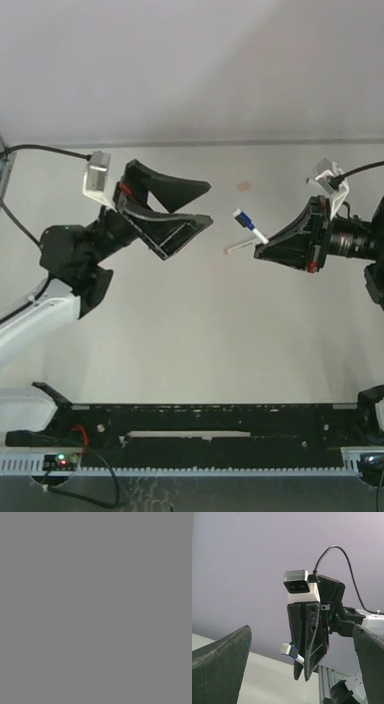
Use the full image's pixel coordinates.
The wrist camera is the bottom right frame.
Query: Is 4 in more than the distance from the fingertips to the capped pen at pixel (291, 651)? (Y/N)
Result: Y
